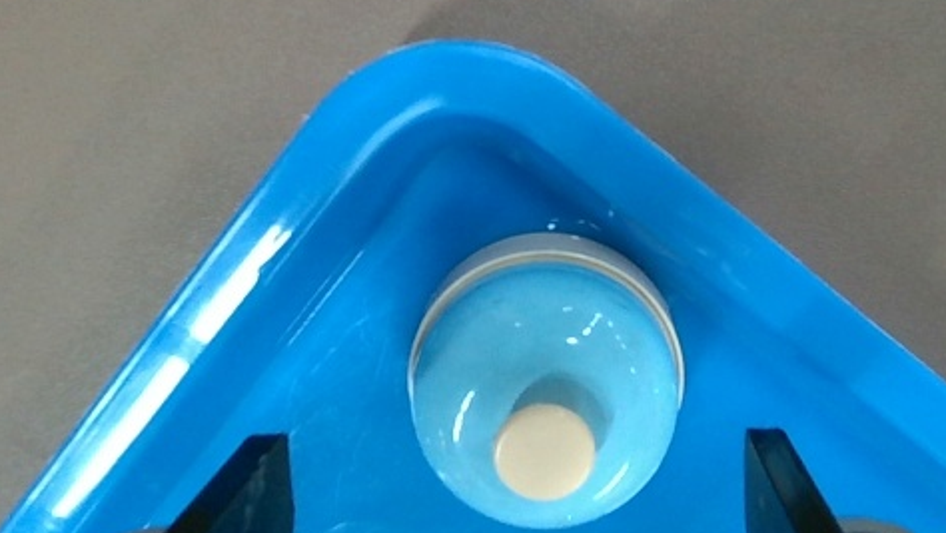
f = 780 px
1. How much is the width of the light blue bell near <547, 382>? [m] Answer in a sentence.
The real width of the light blue bell near <547, 382> is roughly 0.06 meters.
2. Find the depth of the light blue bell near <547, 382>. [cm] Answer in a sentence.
In camera coordinates, the light blue bell near <547, 382> has a depth of 15 centimeters.
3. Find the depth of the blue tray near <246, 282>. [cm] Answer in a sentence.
In this image, the depth of the blue tray near <246, 282> is roughly 15 centimeters.
